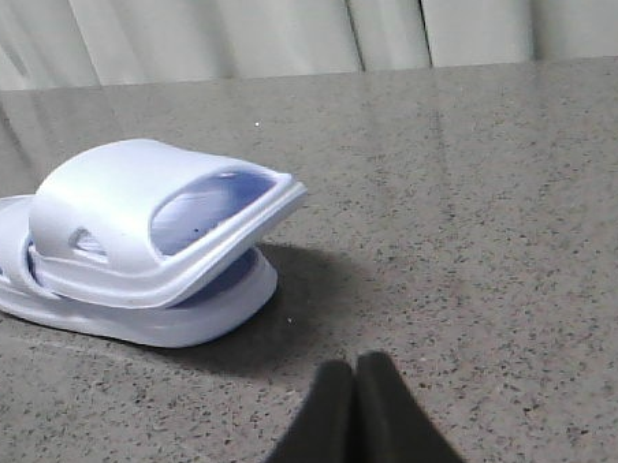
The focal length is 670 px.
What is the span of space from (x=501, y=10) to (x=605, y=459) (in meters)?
0.437

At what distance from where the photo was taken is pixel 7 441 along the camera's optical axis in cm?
32.6

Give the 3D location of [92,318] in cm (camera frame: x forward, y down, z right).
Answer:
(36.8, 4.6, -11.5)

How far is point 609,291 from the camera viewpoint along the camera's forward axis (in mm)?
304

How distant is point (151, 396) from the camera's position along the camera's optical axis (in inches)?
12.85

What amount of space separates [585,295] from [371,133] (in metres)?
0.261

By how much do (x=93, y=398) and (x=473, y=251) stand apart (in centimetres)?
20.7

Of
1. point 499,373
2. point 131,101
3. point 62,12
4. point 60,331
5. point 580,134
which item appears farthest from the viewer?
point 62,12

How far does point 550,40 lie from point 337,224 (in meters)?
0.295

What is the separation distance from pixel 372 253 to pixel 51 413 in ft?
0.599

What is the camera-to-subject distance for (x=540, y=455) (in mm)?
241

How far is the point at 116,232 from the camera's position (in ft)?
0.991

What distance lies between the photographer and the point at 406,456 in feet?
0.264

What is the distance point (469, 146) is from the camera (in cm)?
46.8

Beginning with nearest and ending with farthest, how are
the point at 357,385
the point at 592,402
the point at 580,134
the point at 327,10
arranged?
1. the point at 357,385
2. the point at 592,402
3. the point at 580,134
4. the point at 327,10

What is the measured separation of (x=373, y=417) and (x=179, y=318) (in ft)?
0.818

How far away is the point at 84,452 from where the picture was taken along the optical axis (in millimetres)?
306

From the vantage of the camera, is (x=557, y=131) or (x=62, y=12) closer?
(x=557, y=131)

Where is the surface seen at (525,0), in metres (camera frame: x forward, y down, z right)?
(0.563, -0.198, 0.186)

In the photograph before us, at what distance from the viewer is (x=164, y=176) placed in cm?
31.5

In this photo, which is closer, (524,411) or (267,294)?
(524,411)

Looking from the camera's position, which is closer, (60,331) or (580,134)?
(60,331)

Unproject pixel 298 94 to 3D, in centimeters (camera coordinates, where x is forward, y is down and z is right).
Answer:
(65.4, -13.3, -1.0)
